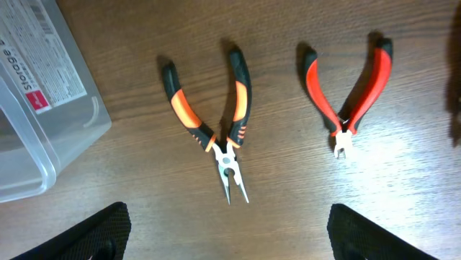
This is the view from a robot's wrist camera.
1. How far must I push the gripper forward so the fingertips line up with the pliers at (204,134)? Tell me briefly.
Around 13.3 cm to go.
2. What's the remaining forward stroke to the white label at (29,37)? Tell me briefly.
11.2 cm.
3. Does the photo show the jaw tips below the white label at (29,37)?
Yes.
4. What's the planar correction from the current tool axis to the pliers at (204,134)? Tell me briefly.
You'd move 2.4 cm left and 2.8 cm down.
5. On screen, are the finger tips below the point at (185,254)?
No.
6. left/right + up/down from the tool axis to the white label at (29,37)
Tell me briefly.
About 14.8 cm left and 6.2 cm up.
